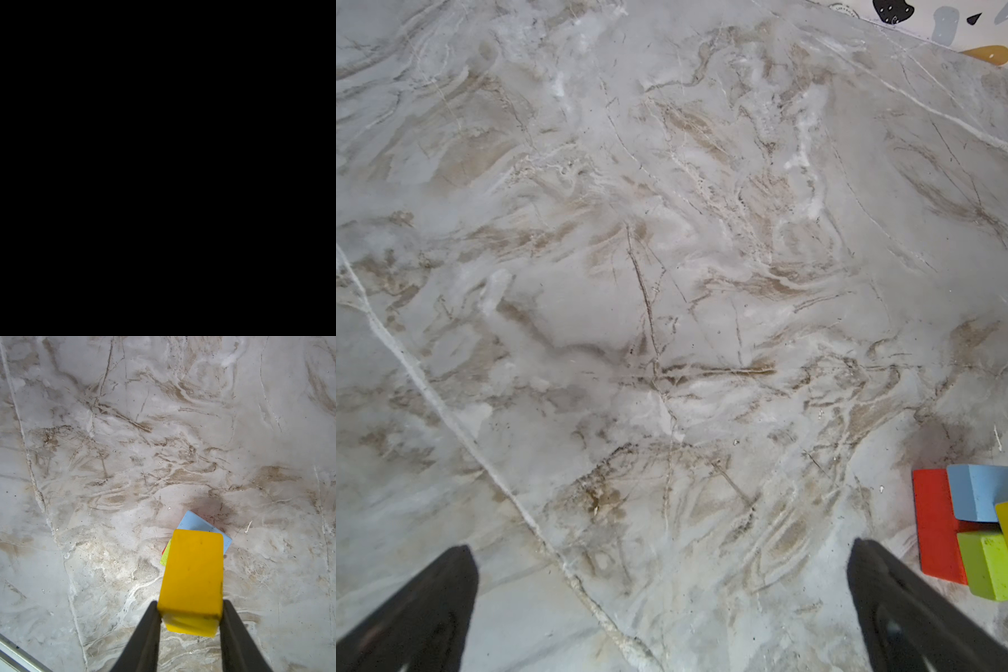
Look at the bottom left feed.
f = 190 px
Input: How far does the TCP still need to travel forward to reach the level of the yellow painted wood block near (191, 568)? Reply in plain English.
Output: The yellow painted wood block near (191, 568) lies ahead of the gripper tips, along the gripper axis, by 0.011 metres.
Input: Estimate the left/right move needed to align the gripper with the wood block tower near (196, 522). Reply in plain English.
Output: Relative to the jaws, the side-to-side position of the wood block tower near (196, 522) is 0.009 metres right.
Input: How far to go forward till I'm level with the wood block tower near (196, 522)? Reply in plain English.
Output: The approach-axis offset between the TCP and the wood block tower near (196, 522) is 0.119 metres.
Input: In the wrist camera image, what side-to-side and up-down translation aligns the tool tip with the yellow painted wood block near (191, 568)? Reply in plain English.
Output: The sideways and vertical offset from the gripper's axis to the yellow painted wood block near (191, 568) is 0.002 metres right and 0.015 metres up.
